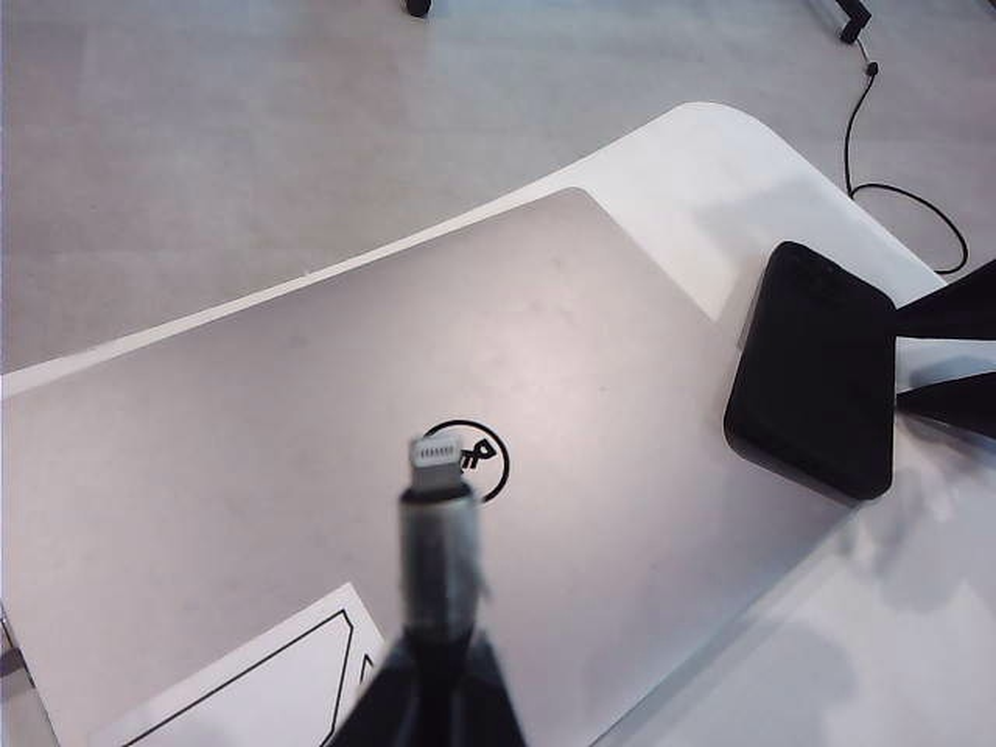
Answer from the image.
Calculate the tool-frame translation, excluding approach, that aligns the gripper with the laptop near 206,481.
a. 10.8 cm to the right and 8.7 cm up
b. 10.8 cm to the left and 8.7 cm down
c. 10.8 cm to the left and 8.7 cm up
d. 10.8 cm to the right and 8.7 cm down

b. 10.8 cm to the left and 8.7 cm down

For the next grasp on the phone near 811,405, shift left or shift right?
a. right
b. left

a. right

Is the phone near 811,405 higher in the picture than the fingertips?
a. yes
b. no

a. yes

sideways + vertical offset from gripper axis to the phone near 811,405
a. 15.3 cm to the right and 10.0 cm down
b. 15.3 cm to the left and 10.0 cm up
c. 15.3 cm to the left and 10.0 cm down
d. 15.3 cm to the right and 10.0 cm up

a. 15.3 cm to the right and 10.0 cm down

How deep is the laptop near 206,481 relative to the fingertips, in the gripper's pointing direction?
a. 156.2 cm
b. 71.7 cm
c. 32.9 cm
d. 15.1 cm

d. 15.1 cm

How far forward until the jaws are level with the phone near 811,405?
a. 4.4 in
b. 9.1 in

b. 9.1 in

